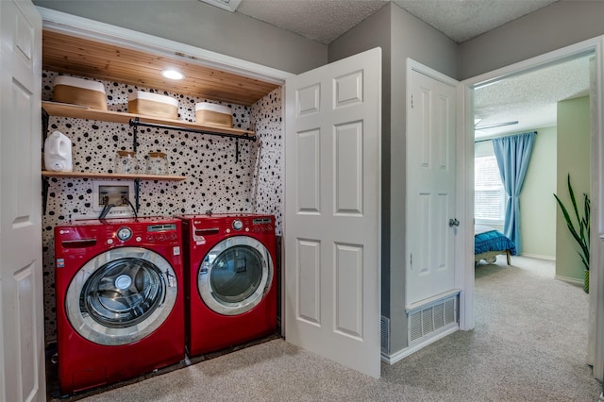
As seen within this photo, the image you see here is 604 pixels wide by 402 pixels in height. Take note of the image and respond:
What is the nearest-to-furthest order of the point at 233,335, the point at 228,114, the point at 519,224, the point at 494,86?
the point at 233,335
the point at 228,114
the point at 494,86
the point at 519,224

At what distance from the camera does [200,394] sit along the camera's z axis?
66.8 inches

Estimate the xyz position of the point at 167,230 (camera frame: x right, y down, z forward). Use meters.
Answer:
(-0.92, 0.20, 1.95)

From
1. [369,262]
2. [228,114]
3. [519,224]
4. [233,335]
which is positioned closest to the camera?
[369,262]

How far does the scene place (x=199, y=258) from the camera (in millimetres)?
2059

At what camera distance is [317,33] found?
2408 mm

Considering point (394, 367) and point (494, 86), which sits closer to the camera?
point (394, 367)

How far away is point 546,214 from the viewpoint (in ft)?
17.9

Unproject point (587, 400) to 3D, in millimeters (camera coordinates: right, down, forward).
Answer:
(1618, 1131, 1617)

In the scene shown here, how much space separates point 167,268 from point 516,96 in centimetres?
476

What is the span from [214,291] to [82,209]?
4.08 feet

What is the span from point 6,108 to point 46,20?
726 millimetres

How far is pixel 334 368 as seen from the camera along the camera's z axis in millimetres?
1932

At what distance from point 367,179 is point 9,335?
1877 mm

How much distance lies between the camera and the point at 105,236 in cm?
173

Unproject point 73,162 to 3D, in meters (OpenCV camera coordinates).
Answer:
(-1.78, -0.30, 2.22)

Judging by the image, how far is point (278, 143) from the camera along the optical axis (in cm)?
253

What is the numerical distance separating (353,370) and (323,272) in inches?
26.1

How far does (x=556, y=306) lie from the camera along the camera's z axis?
3066 millimetres

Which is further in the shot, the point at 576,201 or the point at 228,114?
the point at 576,201

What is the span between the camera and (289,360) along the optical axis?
6.68ft

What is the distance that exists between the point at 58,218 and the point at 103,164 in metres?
0.51
